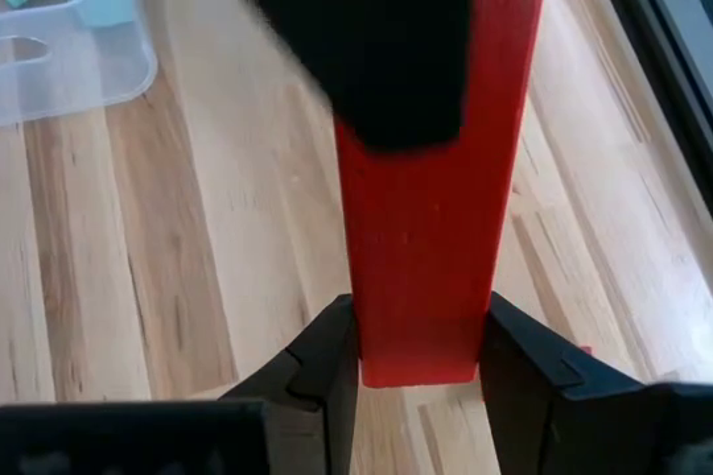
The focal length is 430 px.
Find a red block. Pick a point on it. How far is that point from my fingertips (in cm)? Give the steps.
Where the fingertips would meet: at (413, 312), depth ≈ 10.9 cm
Red block: at (427, 195), depth ≈ 7.2 cm
Forward = object depth - fingertip depth = 7.2 - 10.9 = -3.7 cm
Right of the fingertips ≈ -0.1 cm
Down from the fingertips ≈ -2.6 cm
Distance = √(forward² + right² + down²) = √((-3.7)² + (-0.1)² + (-2.6)²) = 4.5 cm
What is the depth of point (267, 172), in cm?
25.8
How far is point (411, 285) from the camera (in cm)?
8.4
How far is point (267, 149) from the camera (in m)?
0.261
